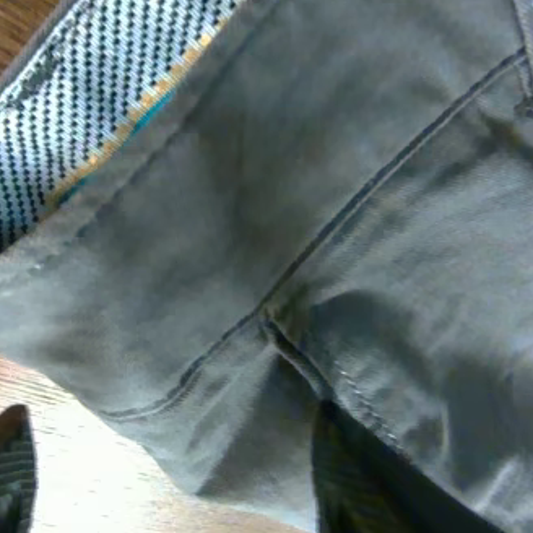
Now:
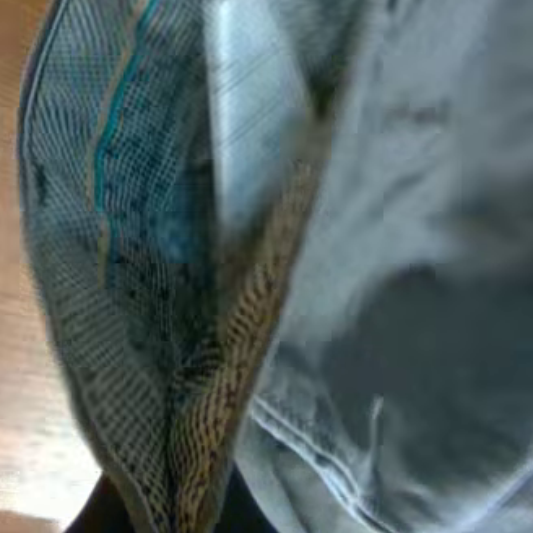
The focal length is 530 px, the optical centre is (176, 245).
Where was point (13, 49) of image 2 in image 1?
out of view
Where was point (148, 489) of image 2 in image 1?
on the gripper
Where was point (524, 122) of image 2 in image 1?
out of view
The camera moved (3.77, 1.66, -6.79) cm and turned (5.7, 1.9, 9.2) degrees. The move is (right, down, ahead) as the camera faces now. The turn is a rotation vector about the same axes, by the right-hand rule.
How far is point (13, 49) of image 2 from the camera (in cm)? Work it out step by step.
Match in image 1: out of view, so can't triangulate
Depth by eye ≈ 14.6 cm
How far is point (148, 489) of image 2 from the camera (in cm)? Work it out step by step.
Match in image 1: it moves with the camera, so can't triangulate
Depth by eye ≈ 6.6 cm
